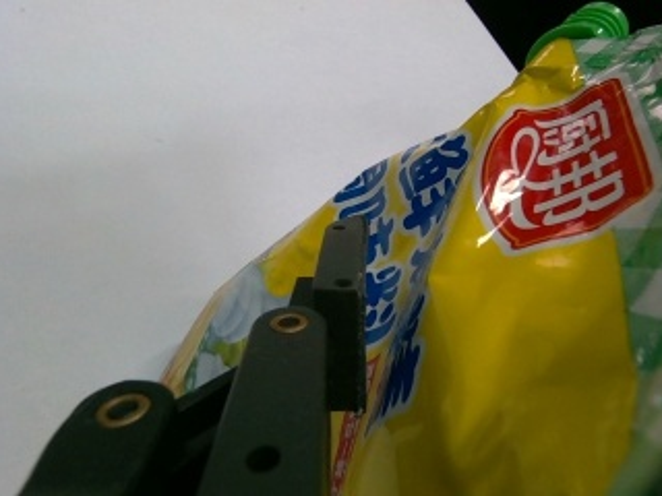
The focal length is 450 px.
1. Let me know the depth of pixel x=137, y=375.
Roughly 18.7 cm from the viewpoint.
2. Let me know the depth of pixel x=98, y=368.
Roughly 18.1 cm from the viewpoint.
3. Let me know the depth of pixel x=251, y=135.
Roughly 28.2 cm from the viewpoint.
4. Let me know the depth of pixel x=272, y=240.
Roughly 25.4 cm from the viewpoint.
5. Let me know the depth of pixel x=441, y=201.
Roughly 9.1 cm from the viewpoint.
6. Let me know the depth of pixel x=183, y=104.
Roughly 26.5 cm from the viewpoint.
